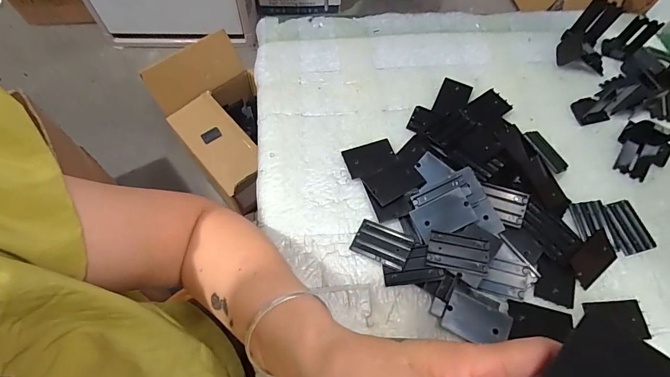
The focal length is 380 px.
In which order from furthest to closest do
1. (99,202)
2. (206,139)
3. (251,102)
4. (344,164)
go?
(251,102) → (206,139) → (344,164) → (99,202)

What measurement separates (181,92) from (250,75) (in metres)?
0.234

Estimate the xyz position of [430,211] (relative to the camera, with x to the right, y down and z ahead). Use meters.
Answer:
(0.095, 0.023, 0.373)

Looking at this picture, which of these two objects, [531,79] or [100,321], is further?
[531,79]

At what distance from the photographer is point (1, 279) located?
17.3 cm

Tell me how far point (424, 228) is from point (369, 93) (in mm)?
182

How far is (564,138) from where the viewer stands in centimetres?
43.7

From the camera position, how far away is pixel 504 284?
351 millimetres

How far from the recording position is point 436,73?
467mm

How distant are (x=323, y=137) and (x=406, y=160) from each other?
96 millimetres

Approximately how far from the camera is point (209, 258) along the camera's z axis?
286mm

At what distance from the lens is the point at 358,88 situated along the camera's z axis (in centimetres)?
45.6

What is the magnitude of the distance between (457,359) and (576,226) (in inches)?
11.17

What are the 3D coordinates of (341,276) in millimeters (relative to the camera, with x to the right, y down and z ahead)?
(7, 85, 362)

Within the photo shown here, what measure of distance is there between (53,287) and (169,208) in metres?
0.117

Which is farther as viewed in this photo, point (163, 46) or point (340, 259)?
point (163, 46)

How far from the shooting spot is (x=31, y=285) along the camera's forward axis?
7.30 inches

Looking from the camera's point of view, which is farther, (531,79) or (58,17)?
(58,17)

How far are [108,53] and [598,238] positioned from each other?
1.569 metres

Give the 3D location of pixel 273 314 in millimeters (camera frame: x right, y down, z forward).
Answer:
(-37, 75, 223)

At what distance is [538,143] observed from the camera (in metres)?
0.422

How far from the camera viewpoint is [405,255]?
36.0 centimetres

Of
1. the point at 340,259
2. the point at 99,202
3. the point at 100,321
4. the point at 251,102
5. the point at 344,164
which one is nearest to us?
the point at 100,321
